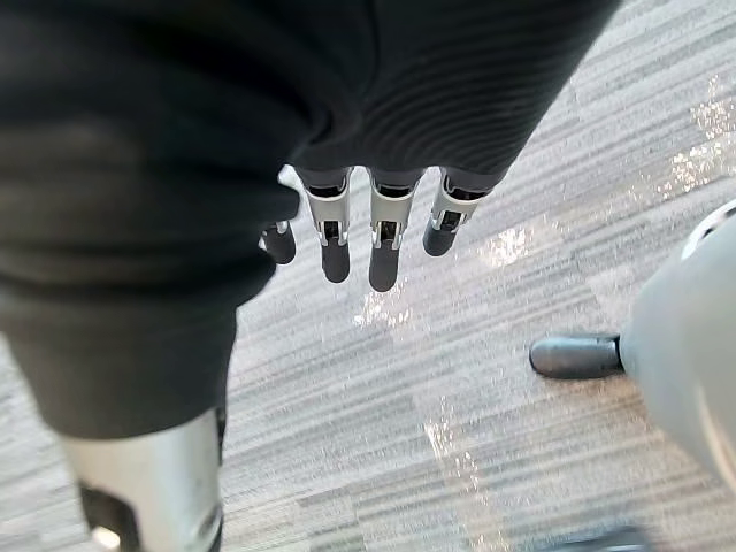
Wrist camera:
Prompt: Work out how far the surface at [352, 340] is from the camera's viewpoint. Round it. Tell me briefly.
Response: Seen from the camera, the surface at [352, 340] lies at a depth of 59 centimeters.

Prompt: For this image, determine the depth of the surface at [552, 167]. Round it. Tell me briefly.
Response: Along the camera's viewing axis, the surface at [552, 167] is 53 centimeters out.

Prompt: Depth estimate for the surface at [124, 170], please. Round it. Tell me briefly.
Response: Along the camera's viewing axis, the surface at [124, 170] is 4 centimeters out.

